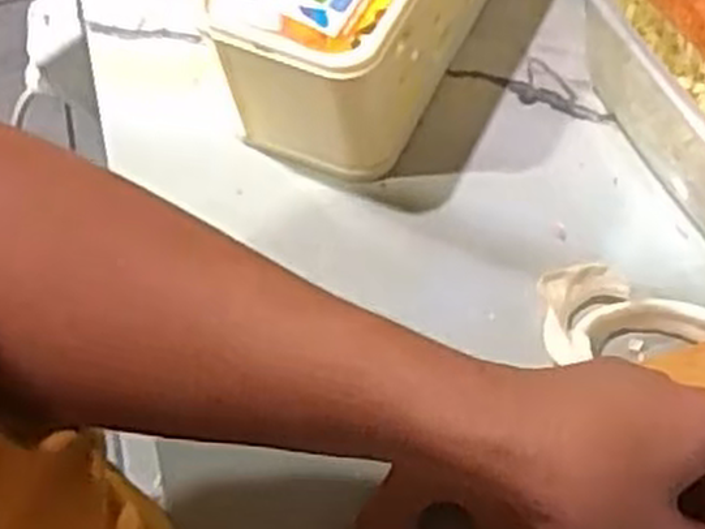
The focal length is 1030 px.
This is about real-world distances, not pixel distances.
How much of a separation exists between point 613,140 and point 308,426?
25.1 cm

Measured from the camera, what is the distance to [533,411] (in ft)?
1.143

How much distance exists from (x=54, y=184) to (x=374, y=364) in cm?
12.2

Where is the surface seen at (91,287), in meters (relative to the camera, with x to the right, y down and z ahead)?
(-0.082, 0.007, 0.347)

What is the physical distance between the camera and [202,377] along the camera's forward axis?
0.347 meters

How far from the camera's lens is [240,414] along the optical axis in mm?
358

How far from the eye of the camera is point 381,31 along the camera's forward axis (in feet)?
1.486

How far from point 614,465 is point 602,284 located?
0.137 meters

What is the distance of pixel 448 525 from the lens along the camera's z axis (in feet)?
1.403

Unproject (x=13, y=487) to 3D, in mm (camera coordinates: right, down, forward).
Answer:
(-96, 64, 318)

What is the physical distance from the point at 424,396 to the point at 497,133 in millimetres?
222

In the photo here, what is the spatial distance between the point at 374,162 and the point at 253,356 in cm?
20.7

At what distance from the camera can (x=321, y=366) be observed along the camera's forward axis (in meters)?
0.345

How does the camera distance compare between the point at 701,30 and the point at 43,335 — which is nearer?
the point at 43,335

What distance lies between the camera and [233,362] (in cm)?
34.5

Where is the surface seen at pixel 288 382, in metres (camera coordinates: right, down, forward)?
(-0.019, 0.038, 0.345)

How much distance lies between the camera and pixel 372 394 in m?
0.343

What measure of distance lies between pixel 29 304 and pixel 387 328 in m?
0.114

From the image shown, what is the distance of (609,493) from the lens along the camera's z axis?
344 millimetres
